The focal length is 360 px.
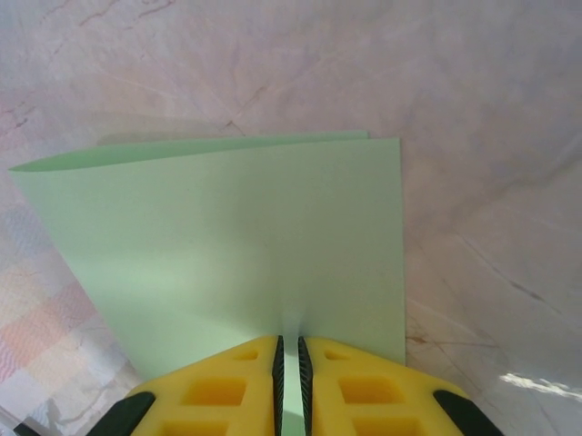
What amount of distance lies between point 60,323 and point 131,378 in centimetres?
5.0

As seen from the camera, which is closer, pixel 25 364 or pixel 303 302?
pixel 303 302

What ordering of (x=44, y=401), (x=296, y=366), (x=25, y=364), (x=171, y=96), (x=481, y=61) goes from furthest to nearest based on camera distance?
(x=44, y=401) → (x=25, y=364) → (x=296, y=366) → (x=171, y=96) → (x=481, y=61)

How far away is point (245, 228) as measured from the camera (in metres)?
0.078

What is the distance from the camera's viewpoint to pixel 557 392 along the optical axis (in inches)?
2.50

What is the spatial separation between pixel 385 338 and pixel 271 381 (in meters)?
0.026

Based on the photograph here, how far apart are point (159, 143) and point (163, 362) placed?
8.5cm

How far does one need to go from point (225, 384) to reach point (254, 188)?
0.128ft

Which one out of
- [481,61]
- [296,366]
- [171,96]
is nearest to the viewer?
[481,61]

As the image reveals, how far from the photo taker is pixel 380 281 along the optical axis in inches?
2.74

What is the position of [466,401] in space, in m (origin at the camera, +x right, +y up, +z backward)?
(0.030, -0.030, -0.059)

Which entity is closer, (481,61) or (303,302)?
(481,61)

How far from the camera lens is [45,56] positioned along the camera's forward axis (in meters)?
0.088

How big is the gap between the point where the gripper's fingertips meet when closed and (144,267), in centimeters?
4.8

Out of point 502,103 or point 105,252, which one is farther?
point 105,252

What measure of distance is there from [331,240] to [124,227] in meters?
0.059

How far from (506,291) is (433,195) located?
21 millimetres

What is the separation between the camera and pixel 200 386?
6.9cm

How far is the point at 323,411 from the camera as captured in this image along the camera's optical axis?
0.057m

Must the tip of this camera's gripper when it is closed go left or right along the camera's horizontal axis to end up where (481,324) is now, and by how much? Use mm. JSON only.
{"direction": "right", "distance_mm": 34}

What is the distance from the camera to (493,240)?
0.056 m

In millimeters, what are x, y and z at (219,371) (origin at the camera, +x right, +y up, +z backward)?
(-13, -30, -70)

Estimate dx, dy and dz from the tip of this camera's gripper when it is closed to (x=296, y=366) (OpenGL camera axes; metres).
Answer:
(0.001, -0.004, -0.003)

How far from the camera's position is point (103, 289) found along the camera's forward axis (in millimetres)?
118

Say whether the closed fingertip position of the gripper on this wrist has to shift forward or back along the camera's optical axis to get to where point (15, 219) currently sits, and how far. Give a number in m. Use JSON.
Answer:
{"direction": "forward", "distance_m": 0.054}

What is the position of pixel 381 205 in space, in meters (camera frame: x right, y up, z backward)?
(0.017, 0.002, -0.062)

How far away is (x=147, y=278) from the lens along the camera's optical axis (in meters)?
0.104
